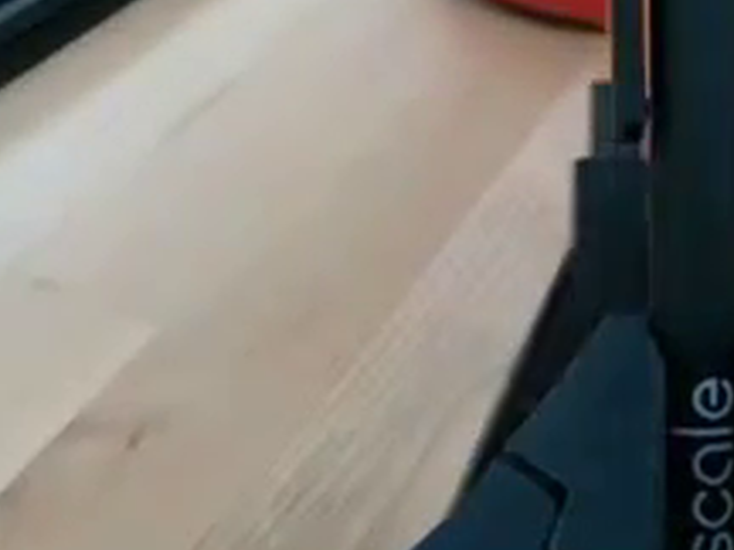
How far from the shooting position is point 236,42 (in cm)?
37.1

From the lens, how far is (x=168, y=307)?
0.28 m

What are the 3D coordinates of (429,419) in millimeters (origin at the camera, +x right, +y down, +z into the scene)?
(15, 31, 247)

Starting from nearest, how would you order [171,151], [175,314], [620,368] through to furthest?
[620,368] → [175,314] → [171,151]

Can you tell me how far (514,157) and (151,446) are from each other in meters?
0.12

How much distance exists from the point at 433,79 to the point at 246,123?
5.8 centimetres

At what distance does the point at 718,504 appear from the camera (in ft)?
0.31

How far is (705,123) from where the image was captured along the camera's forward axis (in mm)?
95

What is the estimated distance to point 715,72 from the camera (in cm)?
9.5

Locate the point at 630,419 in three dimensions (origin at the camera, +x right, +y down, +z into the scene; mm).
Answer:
(20, 11, 81)

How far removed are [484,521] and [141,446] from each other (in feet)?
0.64

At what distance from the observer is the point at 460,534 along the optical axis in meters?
0.07

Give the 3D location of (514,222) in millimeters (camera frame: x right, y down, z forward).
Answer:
(40, -14, 291)

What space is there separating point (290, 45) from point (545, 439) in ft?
1.00

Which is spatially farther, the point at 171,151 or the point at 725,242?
the point at 171,151

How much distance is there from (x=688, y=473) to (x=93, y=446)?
0.18 metres

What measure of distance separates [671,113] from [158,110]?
26.7 cm

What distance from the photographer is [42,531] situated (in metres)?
0.24

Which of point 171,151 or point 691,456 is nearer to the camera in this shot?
point 691,456

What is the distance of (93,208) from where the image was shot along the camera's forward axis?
314 millimetres

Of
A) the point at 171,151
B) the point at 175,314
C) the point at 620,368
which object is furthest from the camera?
the point at 171,151

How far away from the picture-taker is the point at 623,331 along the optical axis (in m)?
0.10
